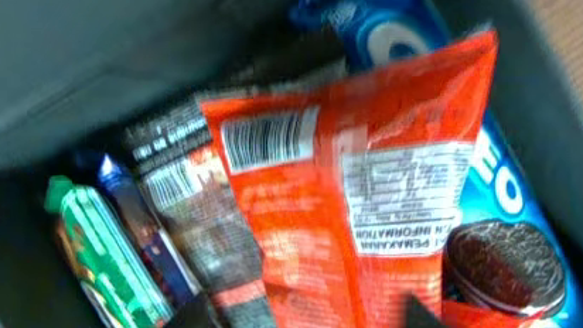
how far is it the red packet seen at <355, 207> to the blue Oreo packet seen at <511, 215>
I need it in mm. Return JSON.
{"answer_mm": 68}
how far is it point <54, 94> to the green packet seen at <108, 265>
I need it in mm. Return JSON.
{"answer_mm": 75}
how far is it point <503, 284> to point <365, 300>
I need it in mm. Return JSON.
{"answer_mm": 62}
